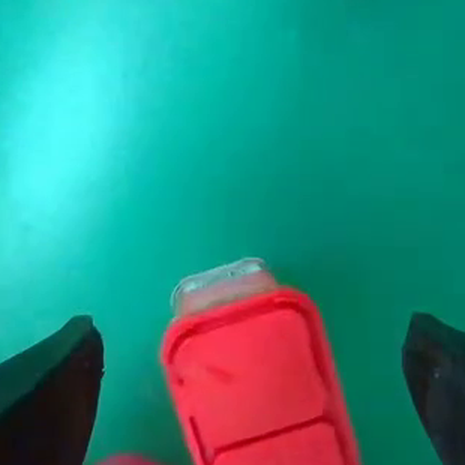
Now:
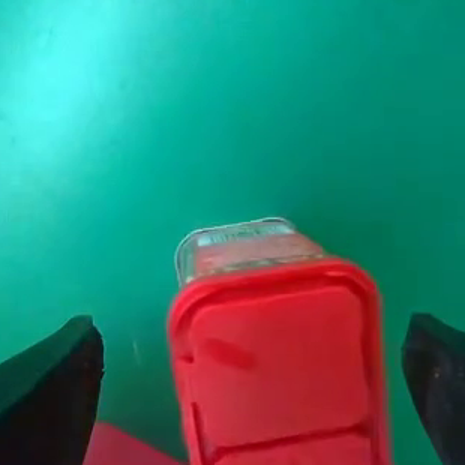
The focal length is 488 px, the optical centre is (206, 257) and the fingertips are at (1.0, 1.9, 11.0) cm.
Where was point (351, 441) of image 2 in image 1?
[319, 429]
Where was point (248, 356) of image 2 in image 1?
[226, 373]
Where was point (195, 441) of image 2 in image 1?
[196, 447]
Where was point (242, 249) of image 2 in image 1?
[216, 289]
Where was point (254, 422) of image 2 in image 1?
[240, 424]
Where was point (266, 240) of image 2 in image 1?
[235, 280]
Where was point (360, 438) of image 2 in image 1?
[326, 426]
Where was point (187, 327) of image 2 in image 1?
[176, 356]
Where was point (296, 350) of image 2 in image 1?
[262, 363]
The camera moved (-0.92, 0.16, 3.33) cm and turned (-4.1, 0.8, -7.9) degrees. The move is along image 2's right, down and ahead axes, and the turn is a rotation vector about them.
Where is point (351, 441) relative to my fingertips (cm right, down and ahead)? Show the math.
Match in image 1: (319, 429)
Lens distortion: small
Without the rotation = (319, 429) rotated by (4.1, -0.8, 7.9) degrees = (288, 403)
Parallax in x = 288 - 351 = -63 px
Pixels from centre = 288 - 206 = 82 px
Depth = (focal length * move right - pixels from centre * move ahead) / parallax = (488 * (-0.92) - 82 * 3.33) / (-63) = (-448.96 - 273.06) / (-63) = -722.02 / (-63) = 11.5 cm
Right of the camera = (x - centre x) * depth / focal length = (351 - 206) * 11.5 / 488 = 3.4 cm
Down from the camera = (y - centre y) * depth / focal length = (441 - 257) * 11.5 / 488 = 4.3 cm
From the fingertips = (right, down, depth) - fingertips = (3.4, 4.3, 11.5) - (1.0, 1.9, 11.0) = (2.4, 2.4, 0.5) cm
Between the fingers? no
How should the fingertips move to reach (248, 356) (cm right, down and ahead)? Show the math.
Match in image 1: (226, 373)
Lens distortion: small
Without the rotation = (226, 373) rotated by (4.1, -0.8, 7.9) degrees = (205, 338)
Parallax in x = 205 - 248 = -43 px
Pixels from centre = 205 - 206 = -1 px
Depth = (focal length * move right - pixels from centre * move ahead) / parallax = (488 * (-0.92) - (-1) * 3.33) / (-43) = (-448.96 - (-3.33)) / (-43) = -445.63 / (-43) = 10.4 cm
Right of the camera = (x - centre x) * depth / focal length = (248 - 206) * 10.4 / 488 = 0.9 cm
Down from the camera = (y - centre y) * depth / focal length = (356 - 257) * 10.4 / 488 = 2.1 cm
From the fingertips = (right, down, depth) - fingertips = (0.9, 2.1, 10.4) - (1.0, 1.9, 11.0) = (-0.1, 0.2, -0.6) cm
Between the fingers? yes
